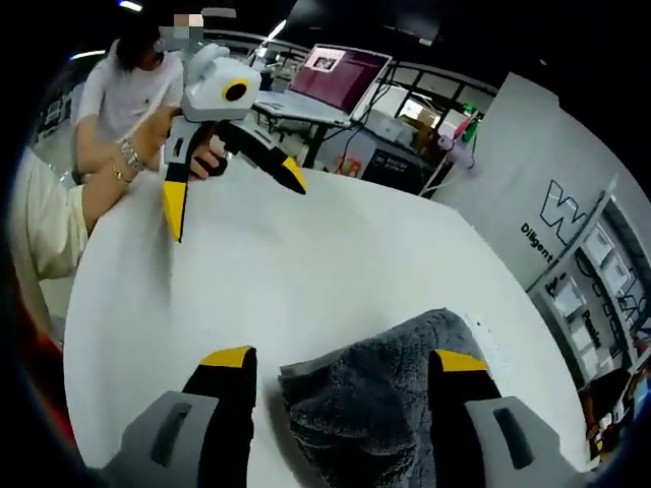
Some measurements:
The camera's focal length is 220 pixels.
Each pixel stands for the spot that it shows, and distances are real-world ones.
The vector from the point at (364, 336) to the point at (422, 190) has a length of 2.46 metres.
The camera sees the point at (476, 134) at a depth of 1.70 metres.
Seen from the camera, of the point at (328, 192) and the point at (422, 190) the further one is the point at (422, 190).
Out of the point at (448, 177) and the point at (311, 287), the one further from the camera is the point at (448, 177).
